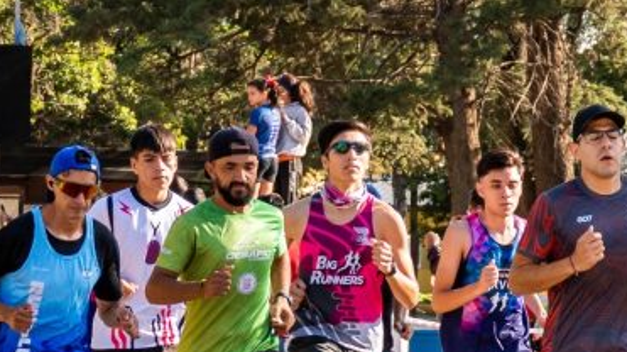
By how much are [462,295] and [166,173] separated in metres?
1.65

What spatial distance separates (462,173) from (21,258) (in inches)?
1043

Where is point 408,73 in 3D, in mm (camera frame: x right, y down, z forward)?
(1452, -1568, 33602)

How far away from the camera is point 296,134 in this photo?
54.9 feet

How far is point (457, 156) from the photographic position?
35142 mm

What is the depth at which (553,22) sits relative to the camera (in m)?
35.1

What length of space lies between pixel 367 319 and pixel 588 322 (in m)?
1.93

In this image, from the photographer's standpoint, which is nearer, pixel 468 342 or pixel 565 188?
pixel 565 188

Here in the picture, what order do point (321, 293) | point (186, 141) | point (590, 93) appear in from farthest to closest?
point (186, 141) → point (590, 93) → point (321, 293)

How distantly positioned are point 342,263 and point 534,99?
25808mm

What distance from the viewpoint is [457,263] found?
10.9 metres

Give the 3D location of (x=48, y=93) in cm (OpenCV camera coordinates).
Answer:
(-585, -181, 4810)

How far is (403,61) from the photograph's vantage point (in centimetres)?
3395

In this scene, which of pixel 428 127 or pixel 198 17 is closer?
pixel 198 17

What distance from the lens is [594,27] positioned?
122 feet

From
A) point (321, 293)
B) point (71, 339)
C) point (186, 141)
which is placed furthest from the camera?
point (186, 141)

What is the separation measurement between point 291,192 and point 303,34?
1585cm

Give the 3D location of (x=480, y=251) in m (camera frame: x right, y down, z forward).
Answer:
(0.84, 0.38, 10.95)

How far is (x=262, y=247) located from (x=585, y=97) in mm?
29186

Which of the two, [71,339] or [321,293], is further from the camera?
[321,293]

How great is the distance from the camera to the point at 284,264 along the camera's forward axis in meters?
9.70

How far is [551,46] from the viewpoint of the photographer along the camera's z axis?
1415 inches

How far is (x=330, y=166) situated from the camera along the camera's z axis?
10.5 meters
